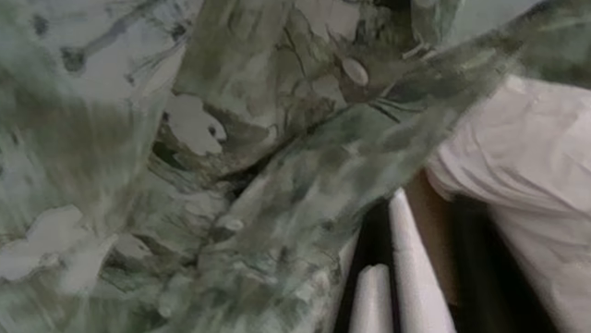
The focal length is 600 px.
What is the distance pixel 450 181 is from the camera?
1350 millimetres

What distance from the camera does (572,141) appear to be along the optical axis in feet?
3.689

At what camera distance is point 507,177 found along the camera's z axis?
1209mm

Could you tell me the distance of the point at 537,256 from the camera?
118.9 cm
